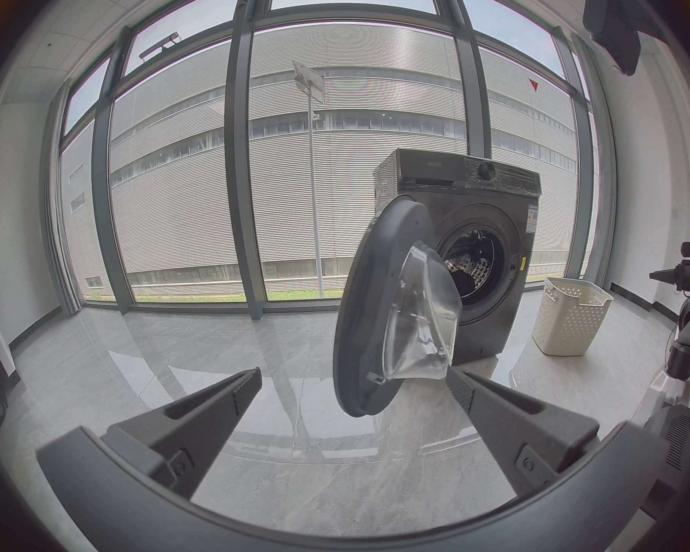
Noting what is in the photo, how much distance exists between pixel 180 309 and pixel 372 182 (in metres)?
1.678

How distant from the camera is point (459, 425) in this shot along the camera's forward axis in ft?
1.689

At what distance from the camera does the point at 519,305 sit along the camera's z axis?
3.796 feet

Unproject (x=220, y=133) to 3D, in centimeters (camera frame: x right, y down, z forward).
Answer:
(-78.3, -88.3, 93.8)

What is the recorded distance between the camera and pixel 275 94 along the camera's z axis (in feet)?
2.877

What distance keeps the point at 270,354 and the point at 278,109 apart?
1375 millimetres

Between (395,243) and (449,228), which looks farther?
(449,228)

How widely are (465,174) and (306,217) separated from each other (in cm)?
89.8

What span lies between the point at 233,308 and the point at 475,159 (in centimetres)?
154.0

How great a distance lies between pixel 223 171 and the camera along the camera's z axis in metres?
1.031

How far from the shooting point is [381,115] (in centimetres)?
95.1

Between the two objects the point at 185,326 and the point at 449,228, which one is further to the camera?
the point at 185,326

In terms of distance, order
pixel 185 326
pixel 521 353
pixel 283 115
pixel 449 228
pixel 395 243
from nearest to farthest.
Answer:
pixel 395 243
pixel 449 228
pixel 521 353
pixel 283 115
pixel 185 326

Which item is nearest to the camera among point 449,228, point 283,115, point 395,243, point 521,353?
point 395,243

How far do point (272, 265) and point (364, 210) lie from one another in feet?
2.243

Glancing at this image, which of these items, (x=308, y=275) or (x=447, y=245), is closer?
(x=447, y=245)

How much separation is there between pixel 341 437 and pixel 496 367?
2.393 feet

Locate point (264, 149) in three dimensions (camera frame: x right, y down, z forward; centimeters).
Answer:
(-48.4, -75.2, 100.3)

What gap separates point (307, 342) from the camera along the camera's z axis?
3.308 feet

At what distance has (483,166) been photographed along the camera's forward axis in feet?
1.545

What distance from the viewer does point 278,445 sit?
19.70 inches

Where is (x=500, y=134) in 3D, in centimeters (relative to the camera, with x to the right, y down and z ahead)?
(101.1, -91.9, 89.1)

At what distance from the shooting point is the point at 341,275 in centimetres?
129.9
